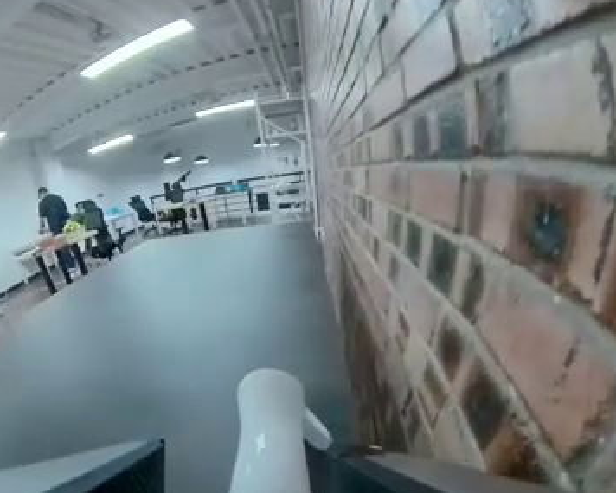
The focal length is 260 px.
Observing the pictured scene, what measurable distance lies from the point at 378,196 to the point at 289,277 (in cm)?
22.9

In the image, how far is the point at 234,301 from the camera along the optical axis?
1.433ft

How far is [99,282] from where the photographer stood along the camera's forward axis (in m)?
0.579

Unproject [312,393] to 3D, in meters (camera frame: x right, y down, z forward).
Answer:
(0.009, 0.143, 0.232)

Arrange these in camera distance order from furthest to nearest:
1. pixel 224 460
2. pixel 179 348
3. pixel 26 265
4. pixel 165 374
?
pixel 26 265 → pixel 179 348 → pixel 165 374 → pixel 224 460

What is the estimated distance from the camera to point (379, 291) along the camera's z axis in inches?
18.21

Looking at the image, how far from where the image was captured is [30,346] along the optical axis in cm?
27.8

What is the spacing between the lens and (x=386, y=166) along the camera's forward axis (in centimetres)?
40.2

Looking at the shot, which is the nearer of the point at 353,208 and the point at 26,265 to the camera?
the point at 353,208

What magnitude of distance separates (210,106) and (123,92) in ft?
5.498

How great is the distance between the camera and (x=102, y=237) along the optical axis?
2.863m

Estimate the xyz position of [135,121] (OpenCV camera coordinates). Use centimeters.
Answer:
(-336.8, -280.9, 464.9)

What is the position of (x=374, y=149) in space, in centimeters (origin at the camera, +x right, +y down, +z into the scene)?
(11.5, -16.6, 46.0)

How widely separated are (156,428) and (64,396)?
15.2 centimetres

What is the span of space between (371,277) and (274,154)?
11.954 feet

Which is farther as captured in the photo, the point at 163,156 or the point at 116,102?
the point at 163,156

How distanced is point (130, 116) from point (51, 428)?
5.583 m

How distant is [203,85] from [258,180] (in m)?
2.224

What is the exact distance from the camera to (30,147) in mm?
3367

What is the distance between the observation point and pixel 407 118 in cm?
29.5

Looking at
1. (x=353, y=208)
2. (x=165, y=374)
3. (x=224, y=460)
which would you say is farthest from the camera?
(x=353, y=208)

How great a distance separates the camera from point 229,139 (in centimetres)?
530.1
